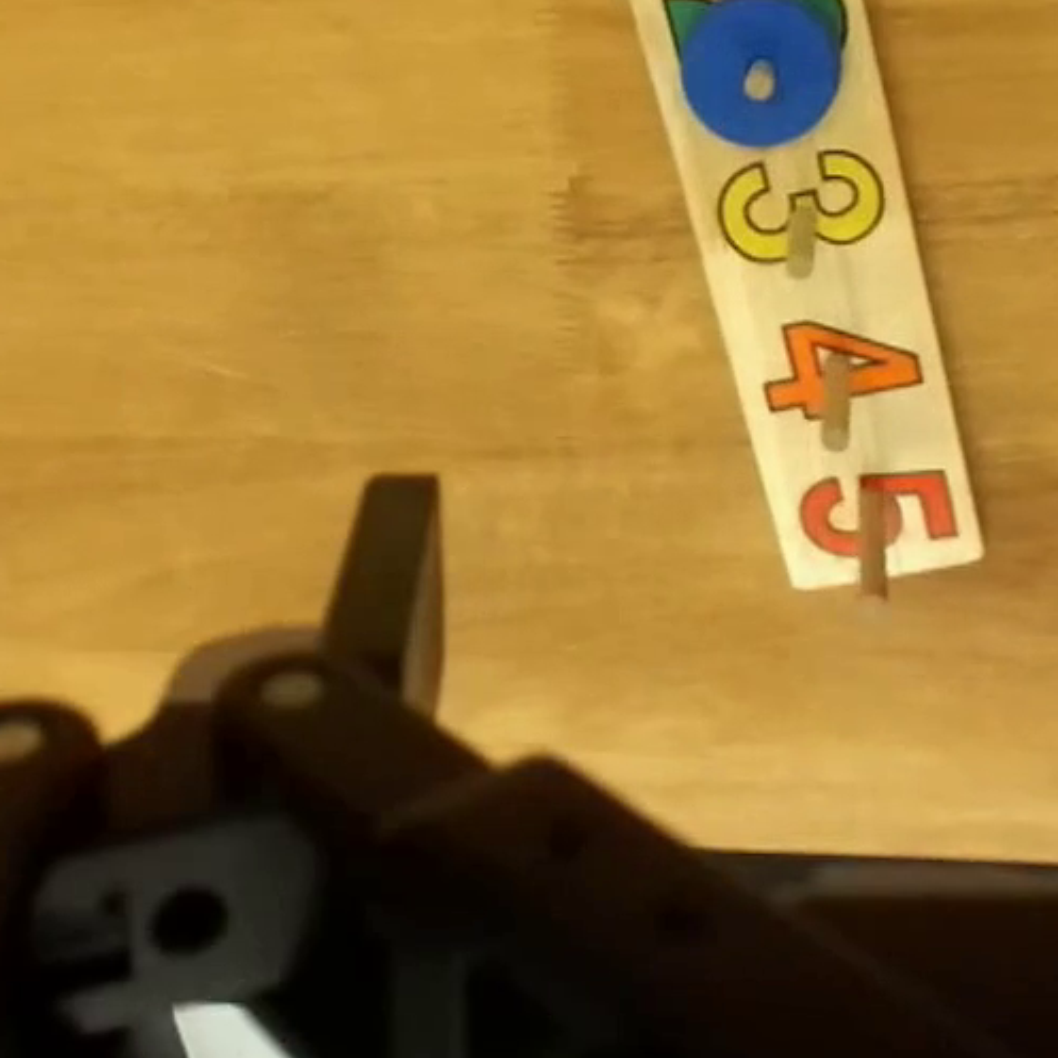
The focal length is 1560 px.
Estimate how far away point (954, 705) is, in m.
0.465
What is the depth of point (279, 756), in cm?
10.6
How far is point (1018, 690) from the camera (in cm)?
45.9
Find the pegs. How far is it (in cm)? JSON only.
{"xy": [835, 401], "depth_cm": 41.6}
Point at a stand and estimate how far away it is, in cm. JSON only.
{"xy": [863, 290], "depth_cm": 40.6}
